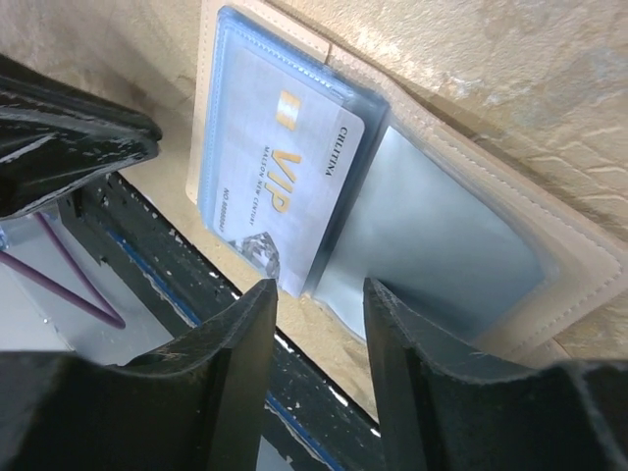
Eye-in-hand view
Question: Give the pale silver credit card's location relative to the fingertip point as (x, y, z) in cm; axes follow the camera with x right, y down, z forward.
Answer: (-0.9, -5.2, -2.0)

